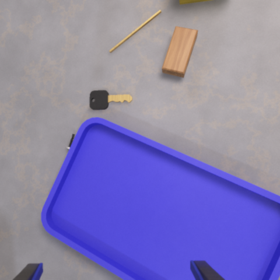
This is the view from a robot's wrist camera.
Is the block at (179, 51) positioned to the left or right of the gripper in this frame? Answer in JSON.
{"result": "right"}
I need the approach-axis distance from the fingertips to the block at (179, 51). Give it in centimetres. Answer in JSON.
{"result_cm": 12.1}
